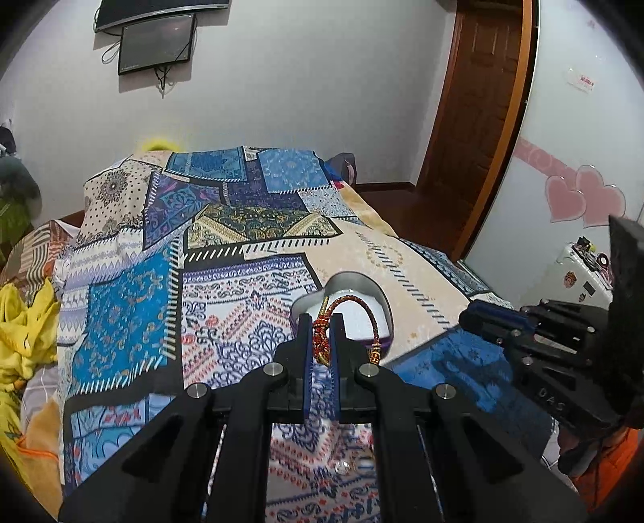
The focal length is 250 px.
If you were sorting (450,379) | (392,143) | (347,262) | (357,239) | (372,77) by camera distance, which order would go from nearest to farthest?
(450,379), (347,262), (357,239), (372,77), (392,143)

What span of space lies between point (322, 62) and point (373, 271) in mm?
1464

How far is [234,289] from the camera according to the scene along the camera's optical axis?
28.1 cm

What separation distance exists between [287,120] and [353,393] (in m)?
1.557

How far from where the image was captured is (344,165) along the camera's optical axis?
1449mm

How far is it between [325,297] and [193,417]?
0.207 meters

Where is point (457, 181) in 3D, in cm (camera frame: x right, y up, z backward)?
(106.6, 61.9, -168.4)

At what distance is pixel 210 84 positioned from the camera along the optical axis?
3.177 ft

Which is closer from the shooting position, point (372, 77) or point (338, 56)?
point (338, 56)

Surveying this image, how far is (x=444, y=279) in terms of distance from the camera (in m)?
0.311

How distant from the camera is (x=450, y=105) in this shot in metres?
1.528

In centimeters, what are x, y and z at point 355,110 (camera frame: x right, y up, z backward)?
(22.4, 103.0, -147.6)

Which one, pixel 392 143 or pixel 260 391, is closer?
pixel 260 391

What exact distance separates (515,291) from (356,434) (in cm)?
117.2

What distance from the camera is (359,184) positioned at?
194.9 cm

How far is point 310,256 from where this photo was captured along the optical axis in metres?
0.346

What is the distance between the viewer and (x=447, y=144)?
1683 millimetres

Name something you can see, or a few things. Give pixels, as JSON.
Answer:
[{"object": "braided bracelet", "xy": [354, 318]}]
